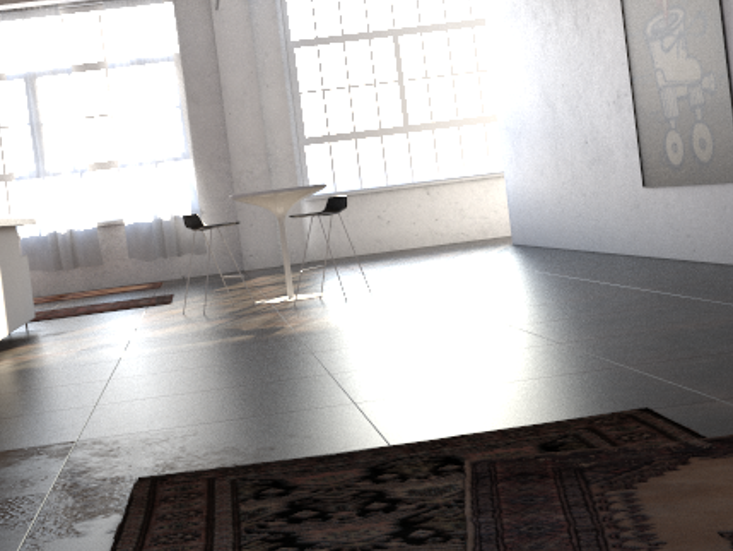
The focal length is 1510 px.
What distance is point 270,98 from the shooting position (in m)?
20.2

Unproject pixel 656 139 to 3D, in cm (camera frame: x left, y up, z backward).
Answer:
(-231, 108, -1210)

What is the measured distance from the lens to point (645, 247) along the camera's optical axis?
1285 cm

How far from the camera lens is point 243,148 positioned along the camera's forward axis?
65.7ft

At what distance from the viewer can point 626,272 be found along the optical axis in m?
11.3

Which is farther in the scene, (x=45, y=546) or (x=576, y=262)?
(x=576, y=262)

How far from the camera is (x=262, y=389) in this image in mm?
6852

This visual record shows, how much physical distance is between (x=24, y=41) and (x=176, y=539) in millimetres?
16924

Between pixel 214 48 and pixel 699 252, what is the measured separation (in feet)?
33.2

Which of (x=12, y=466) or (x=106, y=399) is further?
(x=106, y=399)

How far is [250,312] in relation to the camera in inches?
472

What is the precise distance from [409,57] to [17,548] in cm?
1710

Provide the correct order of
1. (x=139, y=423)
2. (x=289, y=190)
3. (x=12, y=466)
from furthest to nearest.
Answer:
(x=289, y=190)
(x=139, y=423)
(x=12, y=466)

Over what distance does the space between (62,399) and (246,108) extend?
508 inches

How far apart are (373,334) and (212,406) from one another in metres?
2.49

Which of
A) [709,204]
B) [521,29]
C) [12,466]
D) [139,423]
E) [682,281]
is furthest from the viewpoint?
[521,29]

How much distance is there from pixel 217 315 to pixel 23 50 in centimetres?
905

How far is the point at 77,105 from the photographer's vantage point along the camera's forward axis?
1988 centimetres

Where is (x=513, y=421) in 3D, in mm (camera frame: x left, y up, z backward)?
(-491, -488, -5109)

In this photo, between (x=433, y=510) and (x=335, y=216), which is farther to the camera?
(x=335, y=216)

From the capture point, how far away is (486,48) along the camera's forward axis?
20.8 metres

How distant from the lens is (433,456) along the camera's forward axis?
456 centimetres

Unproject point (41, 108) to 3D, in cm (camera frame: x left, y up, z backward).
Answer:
(431, 221, -1986)
